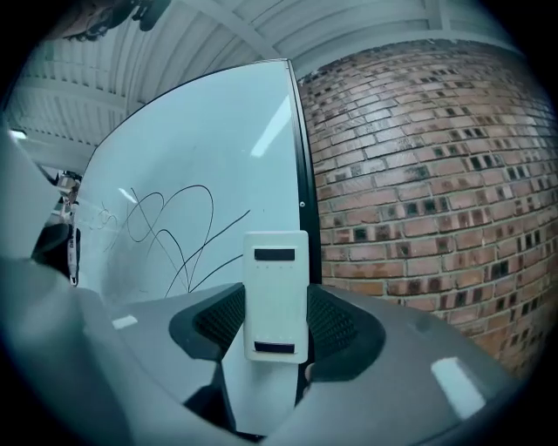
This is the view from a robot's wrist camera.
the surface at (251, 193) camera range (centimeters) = 14.7
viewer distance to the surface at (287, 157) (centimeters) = 15.4
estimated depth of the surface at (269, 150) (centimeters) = 15.9
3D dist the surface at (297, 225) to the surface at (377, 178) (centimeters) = 46.8
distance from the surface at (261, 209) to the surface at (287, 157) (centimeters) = 7.4
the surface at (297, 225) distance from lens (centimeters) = 13.5
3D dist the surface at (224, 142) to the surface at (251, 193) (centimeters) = 10.0
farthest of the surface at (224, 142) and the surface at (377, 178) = surface at (377, 178)
